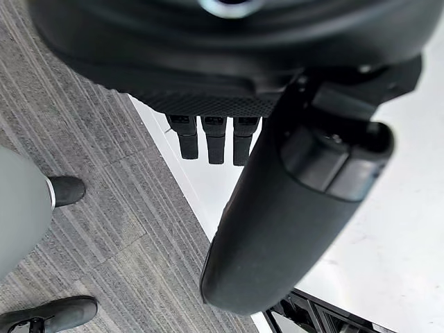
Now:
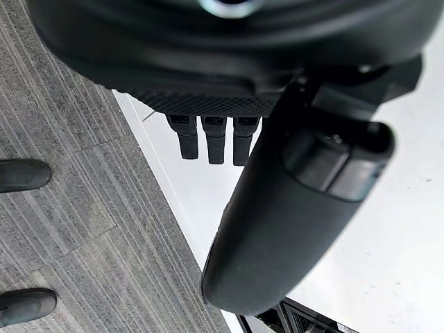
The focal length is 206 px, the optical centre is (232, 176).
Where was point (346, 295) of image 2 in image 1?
[382, 297]
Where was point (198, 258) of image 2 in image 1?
hidden
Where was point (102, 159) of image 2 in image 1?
[129, 170]
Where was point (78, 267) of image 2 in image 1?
[115, 274]
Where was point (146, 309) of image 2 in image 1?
[177, 311]
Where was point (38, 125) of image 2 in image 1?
[69, 144]
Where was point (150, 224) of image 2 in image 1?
[176, 229]
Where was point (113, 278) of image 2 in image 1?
[146, 283]
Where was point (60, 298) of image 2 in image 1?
[99, 304]
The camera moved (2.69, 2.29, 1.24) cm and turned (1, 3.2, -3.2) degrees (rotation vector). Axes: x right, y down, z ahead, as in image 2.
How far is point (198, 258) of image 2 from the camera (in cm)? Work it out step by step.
In image 1: hidden, so can't triangulate
Estimated depth ~ 67.4 cm
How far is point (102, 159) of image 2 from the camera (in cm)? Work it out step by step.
In image 1: (129, 170)
Lens distortion: small
Corrected for the turn = (129, 170) rotated by (-1, -3.2, 3.2) degrees = (115, 167)
Parallax in x = 115 - 102 = 13 px
Pixels from centre = 115 - 232 = -117 px
Depth = (focal length * move right - pixels from centre * move ahead) / parallax = (206 * 2.69 - (-117) * 1.24) / 13 = (554.14 - (-145.08)) / 13 = 699.22 / 13 = 53.8 cm
